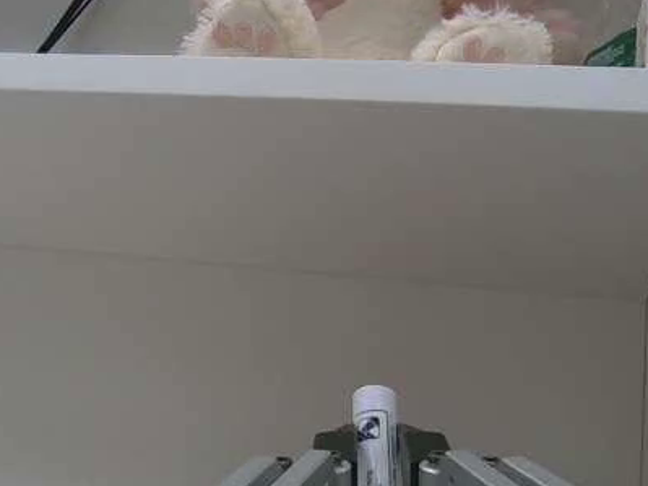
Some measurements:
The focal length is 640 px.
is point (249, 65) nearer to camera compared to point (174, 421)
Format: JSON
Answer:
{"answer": true}
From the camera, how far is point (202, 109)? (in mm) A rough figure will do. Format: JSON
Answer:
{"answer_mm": 266}
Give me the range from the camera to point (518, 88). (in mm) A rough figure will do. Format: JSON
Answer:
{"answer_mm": 229}
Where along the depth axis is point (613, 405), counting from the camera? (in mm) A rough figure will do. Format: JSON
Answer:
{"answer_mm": 403}
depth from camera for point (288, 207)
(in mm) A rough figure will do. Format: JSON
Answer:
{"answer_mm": 352}
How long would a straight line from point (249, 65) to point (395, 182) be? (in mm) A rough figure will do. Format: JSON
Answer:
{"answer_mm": 88}
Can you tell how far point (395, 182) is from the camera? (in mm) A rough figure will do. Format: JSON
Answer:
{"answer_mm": 301}
